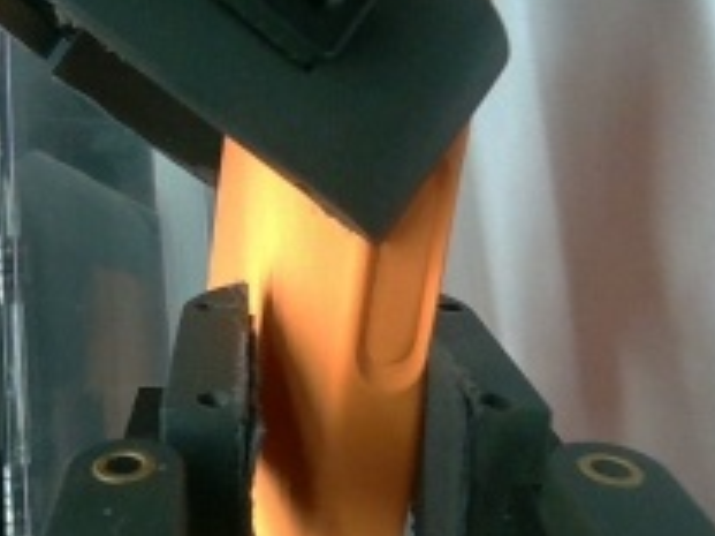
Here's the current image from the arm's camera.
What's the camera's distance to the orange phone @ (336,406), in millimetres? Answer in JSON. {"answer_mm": 87}
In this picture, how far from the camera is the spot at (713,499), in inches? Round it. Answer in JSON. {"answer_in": 5}
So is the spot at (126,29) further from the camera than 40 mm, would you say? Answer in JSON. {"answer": true}
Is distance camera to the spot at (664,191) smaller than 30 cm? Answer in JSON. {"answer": true}
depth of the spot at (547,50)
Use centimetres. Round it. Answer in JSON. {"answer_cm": 16}
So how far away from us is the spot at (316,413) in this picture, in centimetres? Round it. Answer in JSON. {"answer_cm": 8}
